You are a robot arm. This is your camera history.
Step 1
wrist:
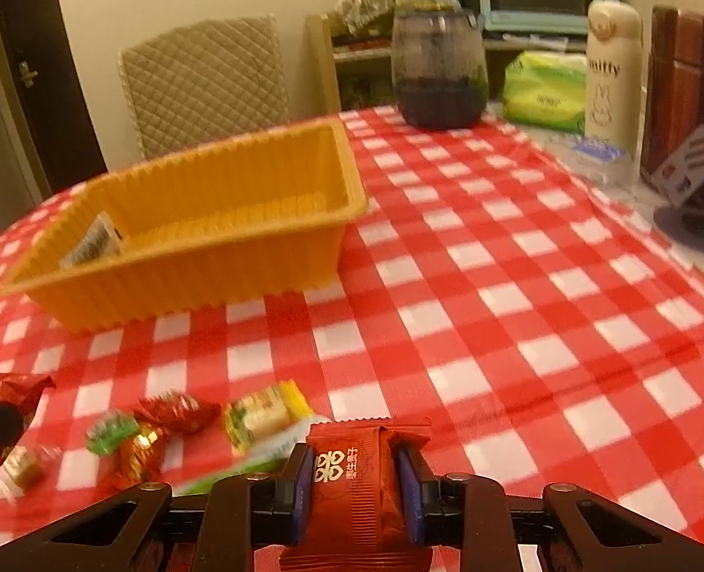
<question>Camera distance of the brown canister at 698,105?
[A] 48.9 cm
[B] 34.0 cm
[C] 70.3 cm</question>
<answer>B</answer>
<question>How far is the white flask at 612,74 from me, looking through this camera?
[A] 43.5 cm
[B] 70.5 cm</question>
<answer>A</answer>
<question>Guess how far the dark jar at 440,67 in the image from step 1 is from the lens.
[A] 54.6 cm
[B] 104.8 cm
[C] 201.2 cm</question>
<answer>A</answer>
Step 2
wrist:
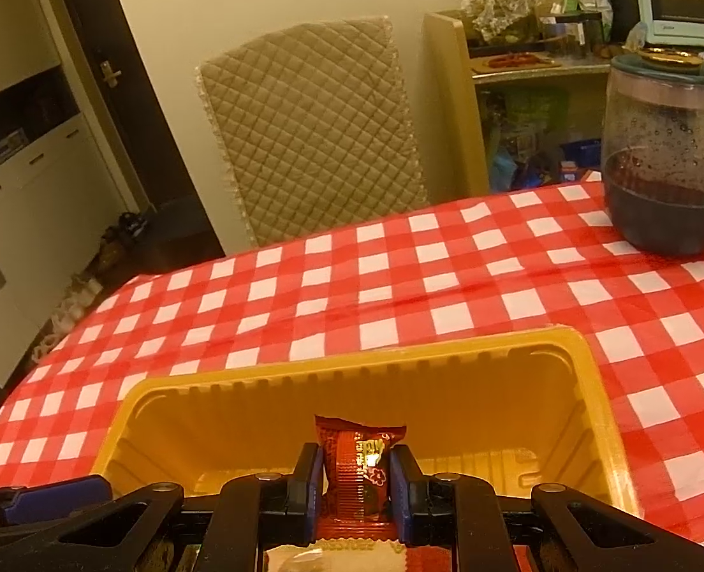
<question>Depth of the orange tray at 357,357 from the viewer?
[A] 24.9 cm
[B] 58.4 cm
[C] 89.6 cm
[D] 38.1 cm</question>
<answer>A</answer>
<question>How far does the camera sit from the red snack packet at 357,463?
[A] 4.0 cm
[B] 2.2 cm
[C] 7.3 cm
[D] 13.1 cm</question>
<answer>D</answer>
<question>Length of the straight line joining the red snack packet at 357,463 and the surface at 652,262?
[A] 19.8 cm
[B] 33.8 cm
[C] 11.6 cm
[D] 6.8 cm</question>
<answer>B</answer>
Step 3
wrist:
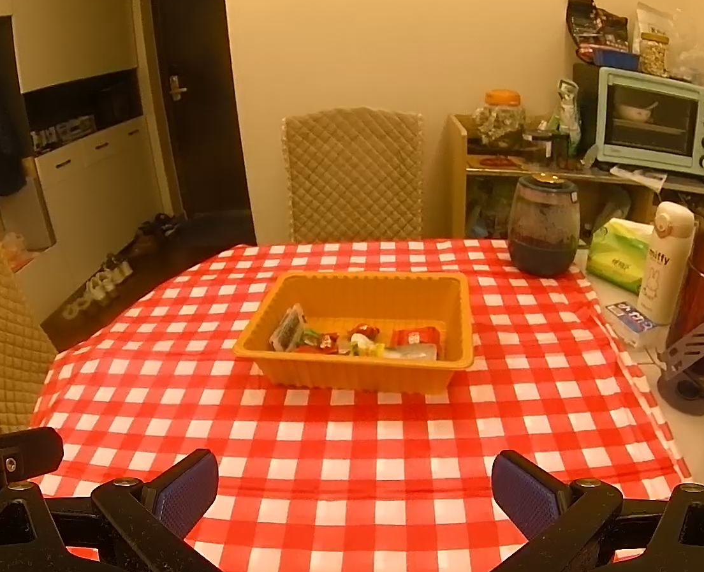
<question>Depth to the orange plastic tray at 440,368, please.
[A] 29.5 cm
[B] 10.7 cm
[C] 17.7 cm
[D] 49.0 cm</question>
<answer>D</answer>
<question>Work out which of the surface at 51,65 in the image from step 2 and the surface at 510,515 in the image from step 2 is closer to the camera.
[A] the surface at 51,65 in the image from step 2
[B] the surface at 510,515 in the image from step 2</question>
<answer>B</answer>
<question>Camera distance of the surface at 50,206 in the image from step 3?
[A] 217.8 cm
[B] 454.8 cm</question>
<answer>A</answer>
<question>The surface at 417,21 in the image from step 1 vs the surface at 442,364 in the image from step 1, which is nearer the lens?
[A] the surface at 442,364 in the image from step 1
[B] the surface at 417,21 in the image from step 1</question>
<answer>A</answer>
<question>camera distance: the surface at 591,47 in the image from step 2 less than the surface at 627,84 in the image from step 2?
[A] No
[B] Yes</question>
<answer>A</answer>
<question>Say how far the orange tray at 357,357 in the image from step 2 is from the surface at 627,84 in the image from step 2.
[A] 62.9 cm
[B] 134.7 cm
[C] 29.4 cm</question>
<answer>C</answer>
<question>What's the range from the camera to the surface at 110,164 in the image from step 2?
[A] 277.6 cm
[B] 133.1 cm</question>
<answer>A</answer>
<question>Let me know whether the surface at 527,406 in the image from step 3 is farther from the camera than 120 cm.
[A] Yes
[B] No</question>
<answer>B</answer>
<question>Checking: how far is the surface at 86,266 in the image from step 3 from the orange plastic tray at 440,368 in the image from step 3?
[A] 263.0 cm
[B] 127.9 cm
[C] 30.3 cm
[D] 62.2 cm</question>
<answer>A</answer>
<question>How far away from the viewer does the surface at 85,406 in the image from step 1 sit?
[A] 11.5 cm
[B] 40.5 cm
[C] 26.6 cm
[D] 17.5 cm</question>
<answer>C</answer>
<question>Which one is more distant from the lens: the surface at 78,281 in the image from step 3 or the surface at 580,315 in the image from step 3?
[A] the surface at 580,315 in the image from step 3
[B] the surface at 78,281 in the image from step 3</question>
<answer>B</answer>
